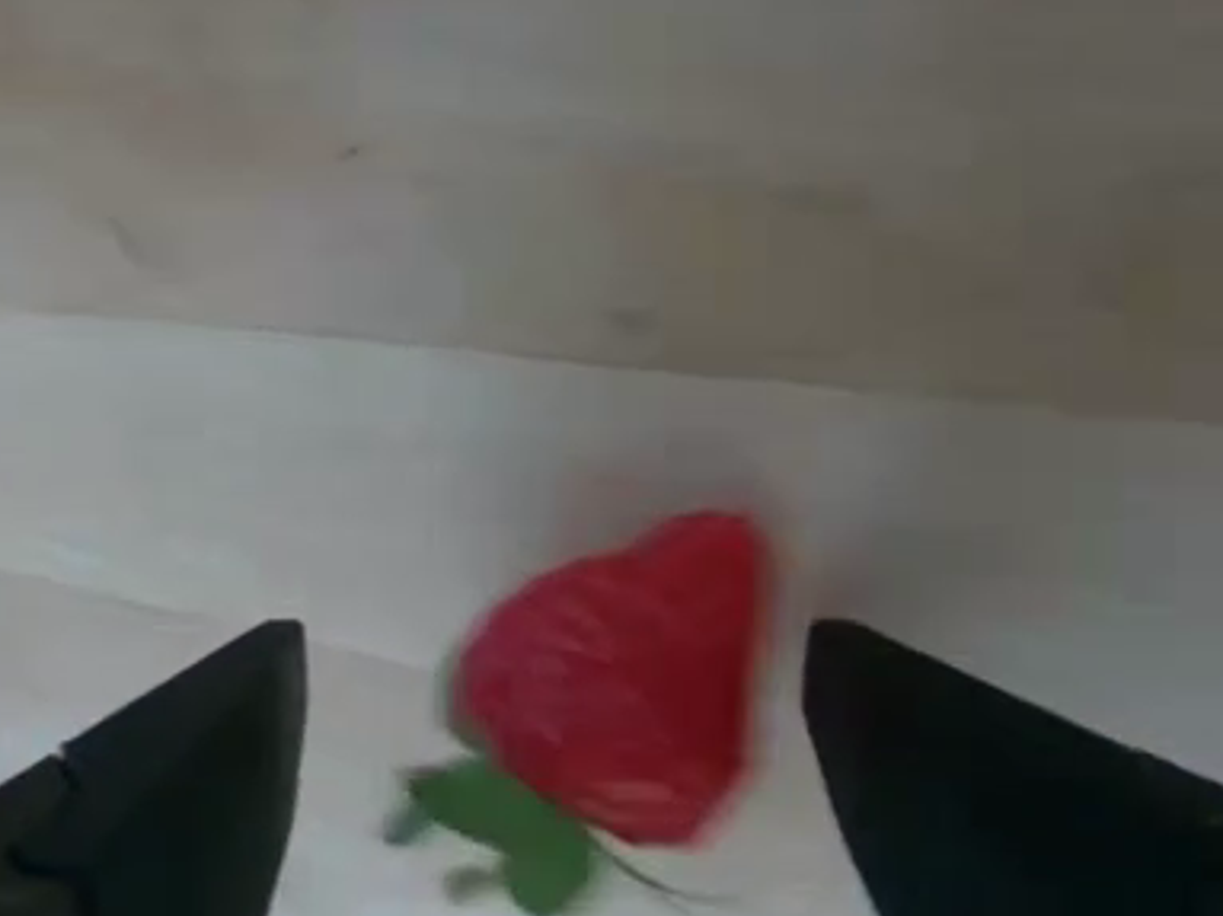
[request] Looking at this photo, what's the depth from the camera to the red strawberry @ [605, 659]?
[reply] Around 97 millimeters.
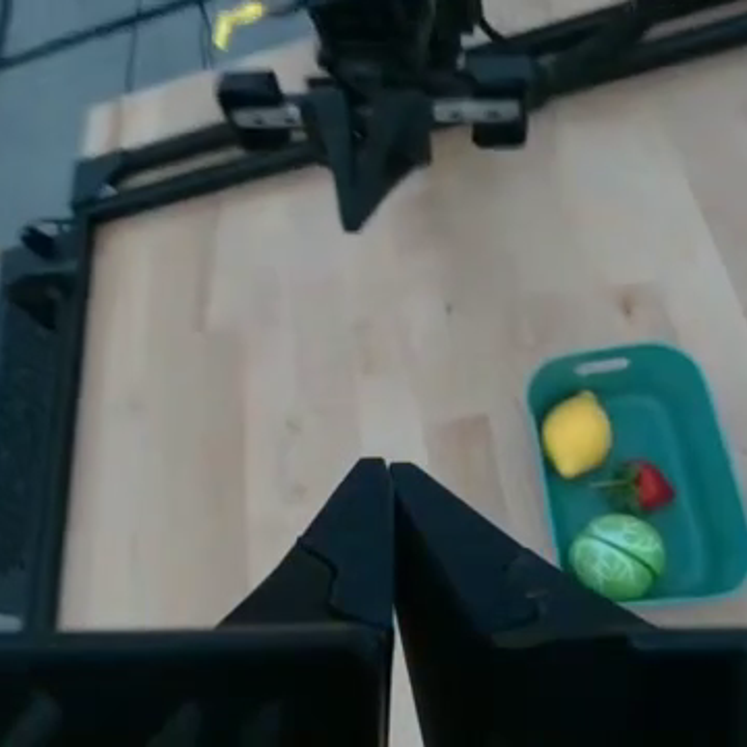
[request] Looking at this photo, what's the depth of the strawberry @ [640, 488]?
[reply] Around 416 millimeters.
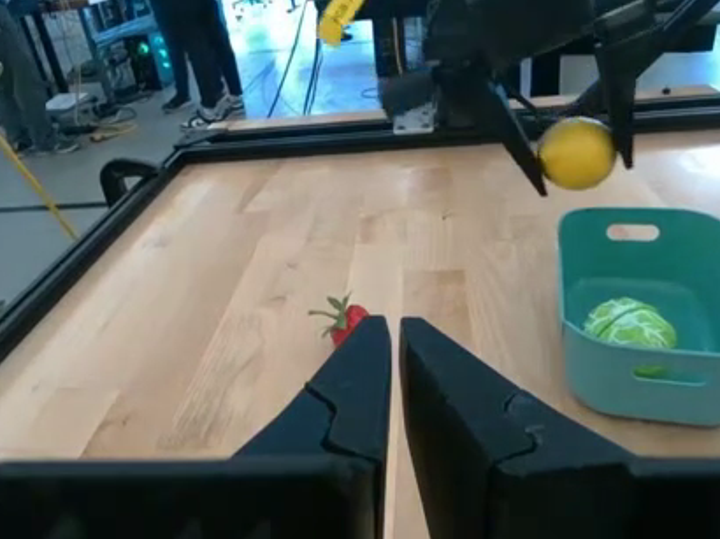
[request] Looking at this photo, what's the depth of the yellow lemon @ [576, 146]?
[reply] Around 319 millimeters.
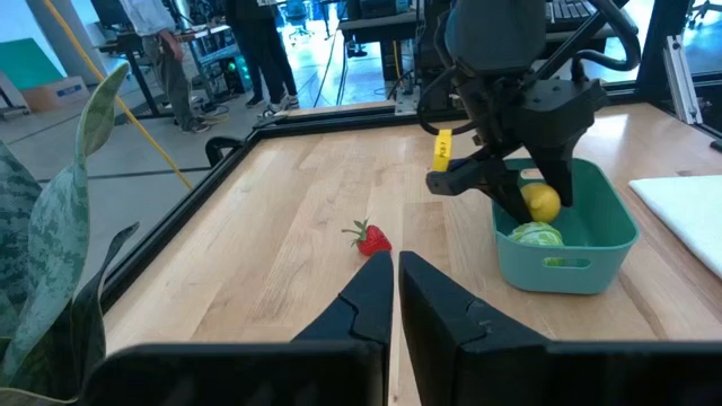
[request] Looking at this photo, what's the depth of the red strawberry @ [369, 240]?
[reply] Around 372 millimeters.
